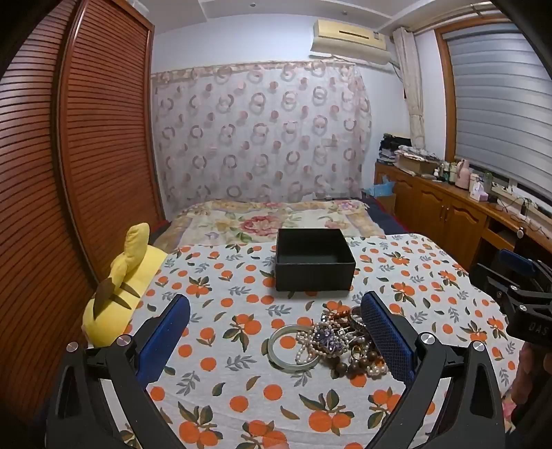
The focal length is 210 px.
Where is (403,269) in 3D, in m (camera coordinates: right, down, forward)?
(0.264, 0.072, 0.380)

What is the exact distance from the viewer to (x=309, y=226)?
1.241m

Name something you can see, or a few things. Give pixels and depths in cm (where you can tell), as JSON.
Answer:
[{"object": "open square black cardboard box", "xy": [315, 264]}, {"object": "pale green jade-like bangle", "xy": [288, 347]}, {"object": "floral bedspread", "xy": [262, 218], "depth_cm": 135.9}, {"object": "brown louvred wooden wardrobe", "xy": [104, 137]}, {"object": "yellow plush toy", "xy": [117, 294], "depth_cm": 42.6}]

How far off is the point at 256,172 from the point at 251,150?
9.76 inches

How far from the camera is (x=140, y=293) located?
0.496 m

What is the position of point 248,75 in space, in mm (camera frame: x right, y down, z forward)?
(-276, -1601, 1684)

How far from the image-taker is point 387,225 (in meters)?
1.202

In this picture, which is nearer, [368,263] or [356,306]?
[356,306]

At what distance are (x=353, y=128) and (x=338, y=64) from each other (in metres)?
0.769

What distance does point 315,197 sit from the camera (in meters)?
2.316

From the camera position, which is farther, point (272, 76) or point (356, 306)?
point (272, 76)

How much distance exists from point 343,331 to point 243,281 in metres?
0.199

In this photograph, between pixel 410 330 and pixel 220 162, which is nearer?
pixel 410 330

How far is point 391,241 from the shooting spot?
0.488 m

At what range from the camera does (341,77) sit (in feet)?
5.649

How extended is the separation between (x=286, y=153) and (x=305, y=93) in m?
0.689

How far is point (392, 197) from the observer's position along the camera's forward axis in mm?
1833

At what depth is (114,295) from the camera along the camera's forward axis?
0.413 m
